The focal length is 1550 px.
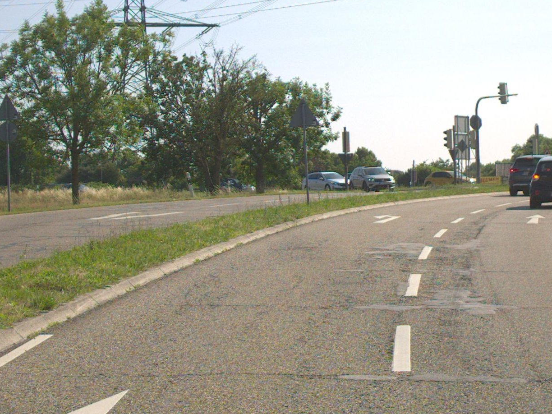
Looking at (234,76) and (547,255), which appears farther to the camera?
(234,76)

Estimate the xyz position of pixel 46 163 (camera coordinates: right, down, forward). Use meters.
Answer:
(-8.17, -1.52, 55.05)

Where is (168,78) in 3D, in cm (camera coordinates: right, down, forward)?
(-469, -559, 6751)

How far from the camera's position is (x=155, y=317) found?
14.7m

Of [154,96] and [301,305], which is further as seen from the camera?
[154,96]

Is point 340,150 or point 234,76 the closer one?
point 234,76

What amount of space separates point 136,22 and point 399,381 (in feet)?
151

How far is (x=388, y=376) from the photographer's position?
35.8 feet

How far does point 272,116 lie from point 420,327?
59.2 m

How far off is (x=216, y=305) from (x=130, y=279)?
1.98 meters

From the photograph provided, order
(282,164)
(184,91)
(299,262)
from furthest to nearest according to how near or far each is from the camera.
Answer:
1. (282,164)
2. (184,91)
3. (299,262)

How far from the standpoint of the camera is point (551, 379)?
10745mm

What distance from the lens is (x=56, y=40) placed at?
52.7 m

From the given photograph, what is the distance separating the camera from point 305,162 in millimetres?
71472

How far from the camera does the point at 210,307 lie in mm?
15607

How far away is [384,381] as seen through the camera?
10.7m

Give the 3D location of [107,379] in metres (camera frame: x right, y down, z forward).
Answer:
(-1.16, 1.18, 10.68)

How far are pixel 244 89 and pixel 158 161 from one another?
4.99m

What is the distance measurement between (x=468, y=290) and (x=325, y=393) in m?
7.90

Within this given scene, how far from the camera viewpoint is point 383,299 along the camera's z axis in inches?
658

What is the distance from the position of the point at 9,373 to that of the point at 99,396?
127 cm

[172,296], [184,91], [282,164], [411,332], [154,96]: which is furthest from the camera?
[282,164]

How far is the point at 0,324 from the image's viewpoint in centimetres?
1267
